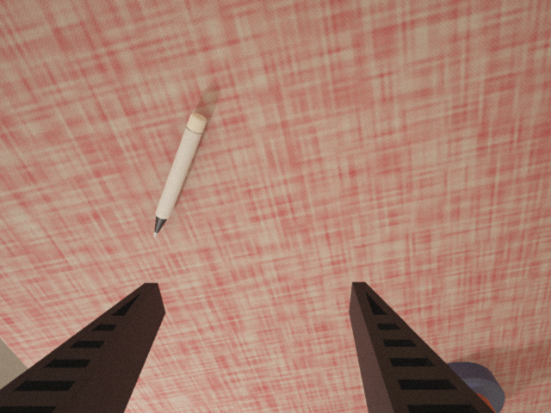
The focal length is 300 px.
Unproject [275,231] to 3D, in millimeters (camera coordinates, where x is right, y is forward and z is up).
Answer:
(1, 229, -19)

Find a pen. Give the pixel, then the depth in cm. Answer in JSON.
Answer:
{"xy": [179, 169], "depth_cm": 19.9}

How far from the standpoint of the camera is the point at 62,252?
242 millimetres

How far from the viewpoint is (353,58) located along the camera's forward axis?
0.175 metres

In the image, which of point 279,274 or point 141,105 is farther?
point 279,274

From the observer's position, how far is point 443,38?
0.169 metres

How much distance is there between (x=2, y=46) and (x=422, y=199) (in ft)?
0.908

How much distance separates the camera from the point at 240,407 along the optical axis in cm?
32.7

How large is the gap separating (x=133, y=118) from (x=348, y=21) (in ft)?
0.464

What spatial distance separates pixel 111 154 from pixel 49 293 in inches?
5.66

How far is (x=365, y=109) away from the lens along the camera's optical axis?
7.39 inches

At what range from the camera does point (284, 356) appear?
0.291m

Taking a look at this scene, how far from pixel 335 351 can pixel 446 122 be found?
22.2 cm

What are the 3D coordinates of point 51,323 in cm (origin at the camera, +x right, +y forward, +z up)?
(-19.6, 27.7, -10.3)

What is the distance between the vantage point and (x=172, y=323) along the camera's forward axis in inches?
10.79

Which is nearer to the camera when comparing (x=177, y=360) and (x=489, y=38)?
(x=489, y=38)

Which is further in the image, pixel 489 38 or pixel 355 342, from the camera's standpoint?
pixel 489 38

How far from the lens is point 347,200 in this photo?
216mm
